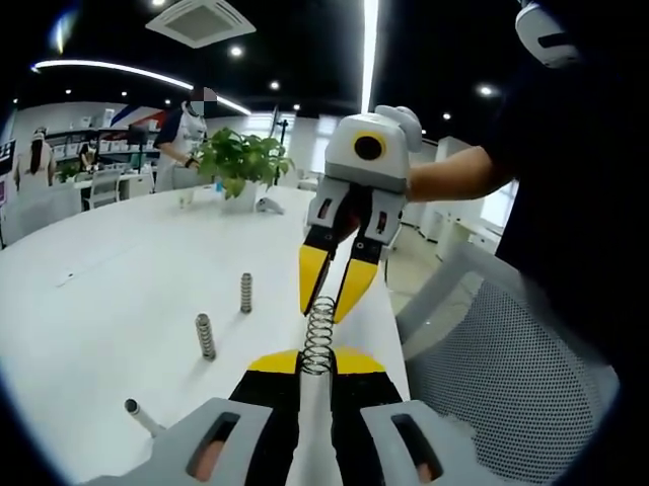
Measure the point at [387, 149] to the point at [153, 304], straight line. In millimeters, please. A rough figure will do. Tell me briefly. It comes to 343 millimetres.
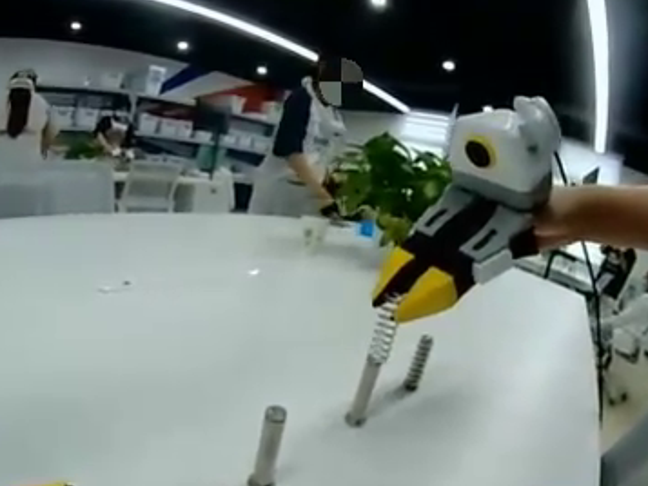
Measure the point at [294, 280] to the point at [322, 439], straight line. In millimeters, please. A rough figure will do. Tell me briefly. It comes to 418 millimetres.
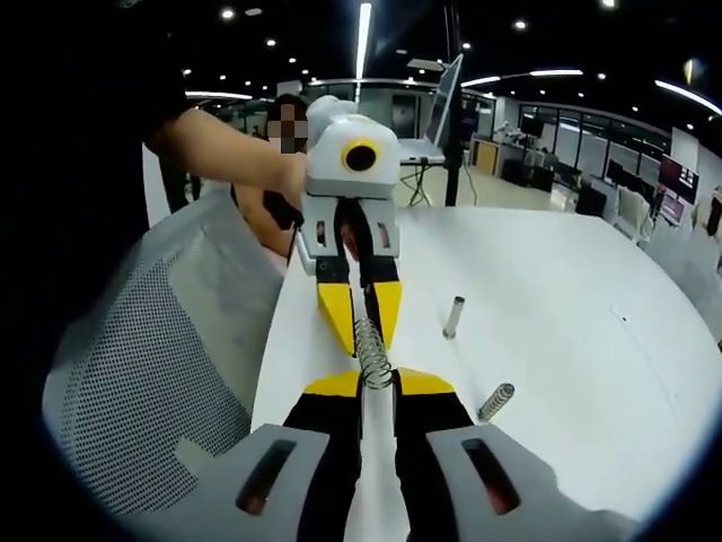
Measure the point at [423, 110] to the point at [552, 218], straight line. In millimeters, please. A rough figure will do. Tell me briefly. It comes to 5182 millimetres.
